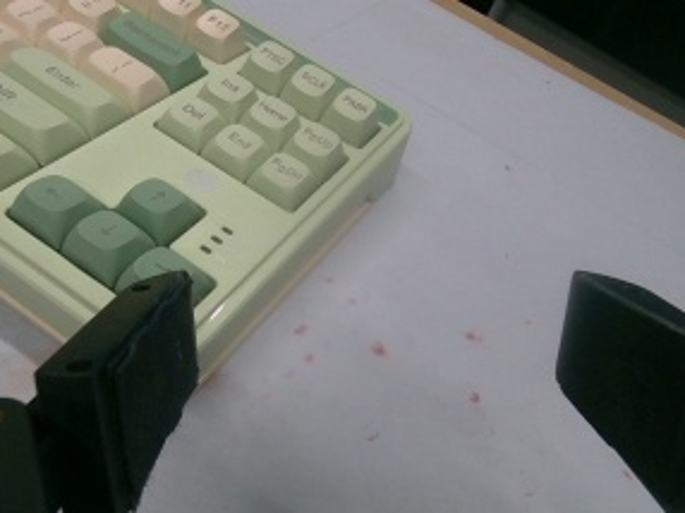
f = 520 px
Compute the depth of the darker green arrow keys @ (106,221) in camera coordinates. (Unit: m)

0.14 m

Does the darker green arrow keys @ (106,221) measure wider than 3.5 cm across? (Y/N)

N

